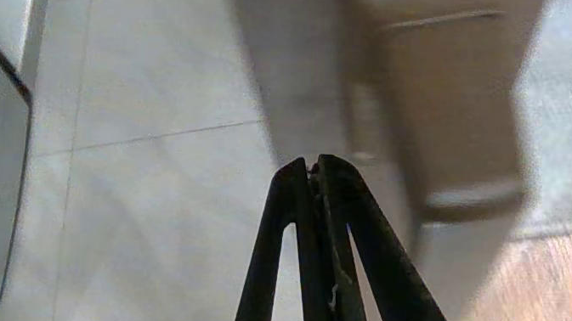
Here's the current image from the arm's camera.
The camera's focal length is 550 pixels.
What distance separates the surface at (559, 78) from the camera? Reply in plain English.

From the lens, the surface at (559, 78) is about 134.7 cm away.

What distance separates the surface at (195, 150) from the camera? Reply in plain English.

From the lens, the surface at (195, 150) is about 140.2 cm away.

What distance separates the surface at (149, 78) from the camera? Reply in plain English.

From the lens, the surface at (149, 78) is about 152.7 cm away.

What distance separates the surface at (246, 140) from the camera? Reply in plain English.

From the lens, the surface at (246, 140) is about 140.0 cm away.

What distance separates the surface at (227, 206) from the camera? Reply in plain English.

From the lens, the surface at (227, 206) is about 132.0 cm away.

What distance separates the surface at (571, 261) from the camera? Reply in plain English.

From the lens, the surface at (571, 261) is about 114.6 cm away.

